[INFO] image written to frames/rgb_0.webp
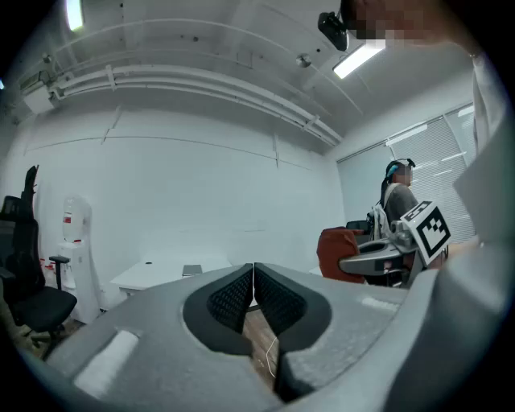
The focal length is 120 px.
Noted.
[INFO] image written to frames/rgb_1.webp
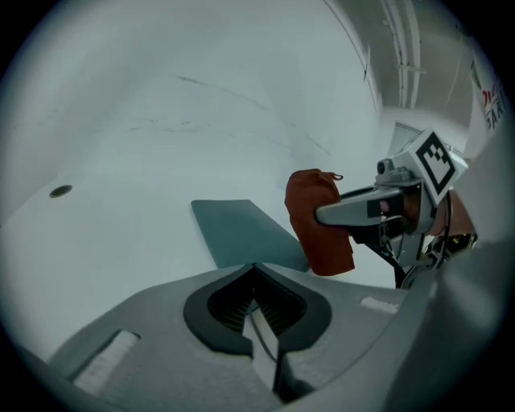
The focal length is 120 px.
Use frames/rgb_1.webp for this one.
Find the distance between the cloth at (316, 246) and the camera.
about 0.5 ft

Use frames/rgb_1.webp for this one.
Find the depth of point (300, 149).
about 2.0 ft

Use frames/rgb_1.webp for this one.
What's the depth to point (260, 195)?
about 1.4 ft

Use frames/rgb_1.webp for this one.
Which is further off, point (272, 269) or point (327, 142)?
point (327, 142)

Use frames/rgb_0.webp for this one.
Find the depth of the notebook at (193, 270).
about 2.8 ft

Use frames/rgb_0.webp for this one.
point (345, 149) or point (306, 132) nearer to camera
point (345, 149)

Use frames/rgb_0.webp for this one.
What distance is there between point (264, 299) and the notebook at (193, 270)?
about 3.5 ft

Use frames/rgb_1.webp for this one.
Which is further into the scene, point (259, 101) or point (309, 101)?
point (309, 101)

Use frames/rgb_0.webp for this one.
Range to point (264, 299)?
about 0.3 ft

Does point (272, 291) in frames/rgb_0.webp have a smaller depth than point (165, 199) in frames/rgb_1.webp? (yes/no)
yes

